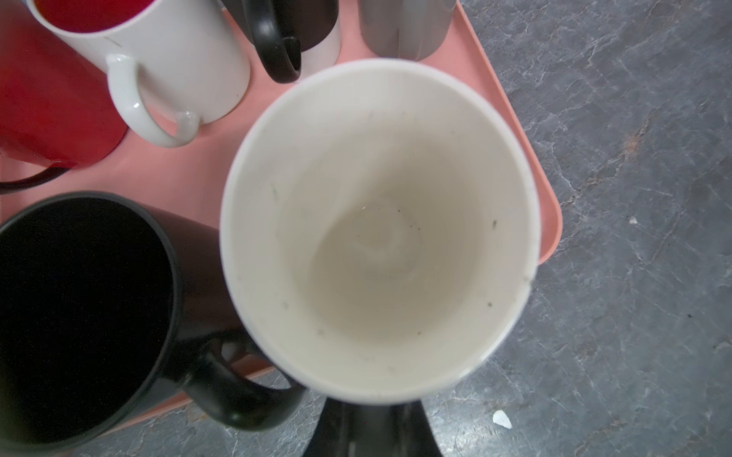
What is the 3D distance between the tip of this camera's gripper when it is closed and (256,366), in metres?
0.11

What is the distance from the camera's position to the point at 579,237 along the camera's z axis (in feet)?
0.62

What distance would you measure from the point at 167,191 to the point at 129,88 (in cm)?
7.7

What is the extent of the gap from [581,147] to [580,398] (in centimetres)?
17.0

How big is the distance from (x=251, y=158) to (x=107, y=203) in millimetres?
75

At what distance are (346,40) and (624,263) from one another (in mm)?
270

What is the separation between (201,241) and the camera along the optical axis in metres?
0.11

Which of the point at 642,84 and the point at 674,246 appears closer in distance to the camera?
the point at 674,246

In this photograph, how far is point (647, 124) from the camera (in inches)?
8.07

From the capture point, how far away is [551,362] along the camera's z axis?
0.562 ft

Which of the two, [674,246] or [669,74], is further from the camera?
[669,74]

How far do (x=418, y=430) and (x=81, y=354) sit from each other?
0.499 ft

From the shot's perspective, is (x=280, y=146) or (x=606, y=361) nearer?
(x=280, y=146)

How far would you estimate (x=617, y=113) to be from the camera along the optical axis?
0.680ft

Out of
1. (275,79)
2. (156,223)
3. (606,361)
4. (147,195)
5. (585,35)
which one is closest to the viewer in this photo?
(156,223)

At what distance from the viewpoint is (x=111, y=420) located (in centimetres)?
7.8

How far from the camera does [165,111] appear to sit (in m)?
0.17

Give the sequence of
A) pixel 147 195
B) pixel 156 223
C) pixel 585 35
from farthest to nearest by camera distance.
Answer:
1. pixel 585 35
2. pixel 147 195
3. pixel 156 223

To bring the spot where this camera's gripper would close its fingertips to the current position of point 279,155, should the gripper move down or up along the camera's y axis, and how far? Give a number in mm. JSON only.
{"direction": "up", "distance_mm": 70}

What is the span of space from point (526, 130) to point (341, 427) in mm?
226

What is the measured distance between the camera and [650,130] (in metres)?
0.20

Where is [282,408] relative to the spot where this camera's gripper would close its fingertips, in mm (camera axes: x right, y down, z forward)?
(-38, 21, 12)

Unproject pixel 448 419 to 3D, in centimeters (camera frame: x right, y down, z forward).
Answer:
(4.8, 11.7, 16.5)

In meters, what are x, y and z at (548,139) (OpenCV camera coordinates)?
(0.138, -0.065, 0.203)

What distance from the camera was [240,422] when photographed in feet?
0.24

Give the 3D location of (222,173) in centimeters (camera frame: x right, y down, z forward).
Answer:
(-11.8, -3.8, 19.7)

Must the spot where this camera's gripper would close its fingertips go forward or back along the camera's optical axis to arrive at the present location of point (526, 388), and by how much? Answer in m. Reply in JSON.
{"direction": "forward", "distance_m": 0.074}
